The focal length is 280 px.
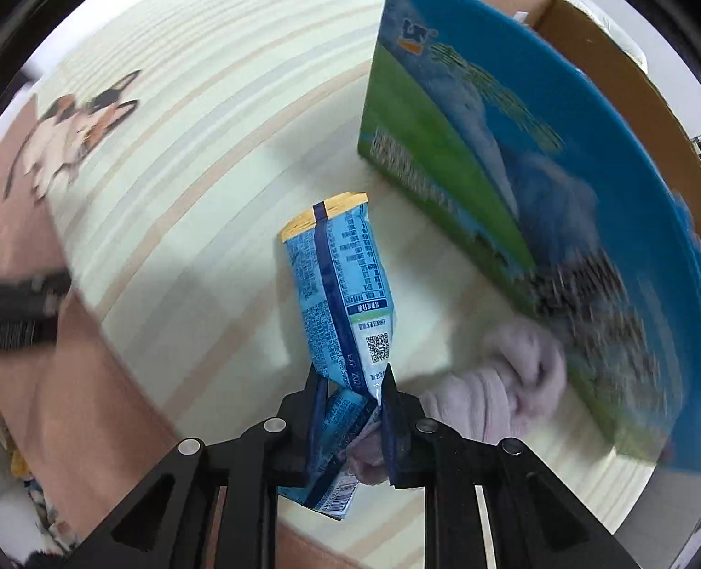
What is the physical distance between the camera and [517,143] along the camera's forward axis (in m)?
0.082

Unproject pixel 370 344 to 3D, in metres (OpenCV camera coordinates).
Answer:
(0.007, 0.021, 0.100)

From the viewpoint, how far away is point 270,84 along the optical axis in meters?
0.171

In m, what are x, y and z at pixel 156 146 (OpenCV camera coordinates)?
(-0.141, -0.105, 0.155)

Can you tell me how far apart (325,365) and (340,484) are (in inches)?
2.18

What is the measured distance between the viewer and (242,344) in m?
0.139

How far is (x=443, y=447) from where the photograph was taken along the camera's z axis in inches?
2.37

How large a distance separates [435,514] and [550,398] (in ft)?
0.335

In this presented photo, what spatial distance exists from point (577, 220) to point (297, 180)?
0.145m

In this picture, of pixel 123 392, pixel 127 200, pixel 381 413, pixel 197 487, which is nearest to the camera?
pixel 197 487

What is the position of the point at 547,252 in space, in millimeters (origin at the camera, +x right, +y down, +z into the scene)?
(89, -16, 105)

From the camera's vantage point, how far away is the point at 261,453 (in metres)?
0.057

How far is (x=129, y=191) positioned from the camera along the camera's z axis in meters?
0.147

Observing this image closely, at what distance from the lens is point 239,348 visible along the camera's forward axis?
138 millimetres

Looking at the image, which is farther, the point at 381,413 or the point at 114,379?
the point at 114,379

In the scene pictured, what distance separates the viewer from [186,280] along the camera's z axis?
0.141 m

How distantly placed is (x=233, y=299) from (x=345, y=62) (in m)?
0.206

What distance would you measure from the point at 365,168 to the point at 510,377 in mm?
141

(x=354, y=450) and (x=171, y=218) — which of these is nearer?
(x=354, y=450)

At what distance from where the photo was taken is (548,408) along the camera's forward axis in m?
0.104

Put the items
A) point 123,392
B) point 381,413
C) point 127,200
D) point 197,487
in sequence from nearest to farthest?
point 197,487 → point 381,413 → point 123,392 → point 127,200

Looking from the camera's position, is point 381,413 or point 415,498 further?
point 415,498

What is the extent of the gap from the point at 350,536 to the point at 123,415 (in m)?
0.158
